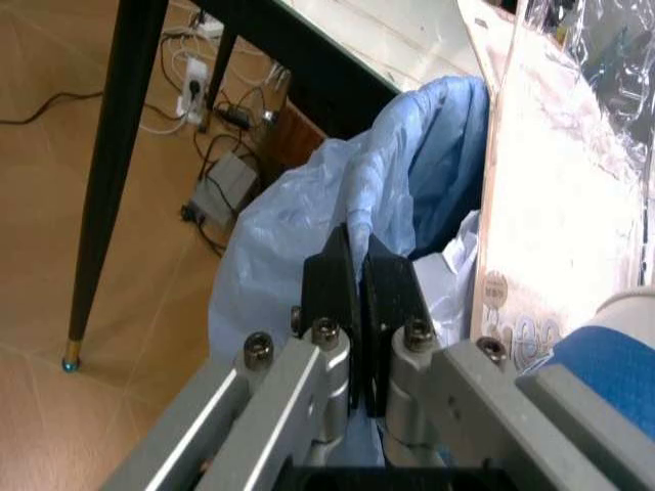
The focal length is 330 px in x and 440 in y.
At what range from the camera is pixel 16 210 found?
2.746ft

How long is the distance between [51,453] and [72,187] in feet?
1.76

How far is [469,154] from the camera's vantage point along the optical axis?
159 mm

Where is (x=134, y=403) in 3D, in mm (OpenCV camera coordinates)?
(-445, 274, 767)

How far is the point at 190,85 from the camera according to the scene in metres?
1.18

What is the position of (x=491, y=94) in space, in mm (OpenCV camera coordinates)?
(78, -53, 154)

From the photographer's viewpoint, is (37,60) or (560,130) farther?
(37,60)

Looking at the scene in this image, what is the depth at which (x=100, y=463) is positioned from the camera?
0.69 metres

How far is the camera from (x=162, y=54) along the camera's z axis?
1.34 metres

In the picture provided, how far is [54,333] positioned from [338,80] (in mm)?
822

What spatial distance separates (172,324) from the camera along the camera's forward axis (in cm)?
88.6

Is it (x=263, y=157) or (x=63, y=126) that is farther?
(x=263, y=157)

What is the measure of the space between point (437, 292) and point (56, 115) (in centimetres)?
126.7

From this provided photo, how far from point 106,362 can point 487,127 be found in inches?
35.25

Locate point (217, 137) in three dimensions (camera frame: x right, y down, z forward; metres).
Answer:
(-0.414, -0.314, 1.268)

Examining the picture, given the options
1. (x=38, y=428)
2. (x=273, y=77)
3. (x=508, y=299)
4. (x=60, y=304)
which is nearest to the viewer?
(x=508, y=299)

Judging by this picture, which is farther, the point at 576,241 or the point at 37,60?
the point at 37,60

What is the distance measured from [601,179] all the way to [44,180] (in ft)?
3.86

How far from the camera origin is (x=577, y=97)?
170 mm

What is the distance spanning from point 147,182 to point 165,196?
6.3 cm

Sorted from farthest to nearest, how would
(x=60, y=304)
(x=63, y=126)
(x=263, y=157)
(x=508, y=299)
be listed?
(x=263, y=157) > (x=63, y=126) > (x=60, y=304) > (x=508, y=299)

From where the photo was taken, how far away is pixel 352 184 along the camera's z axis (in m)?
0.13

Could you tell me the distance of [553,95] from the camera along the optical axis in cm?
16.7
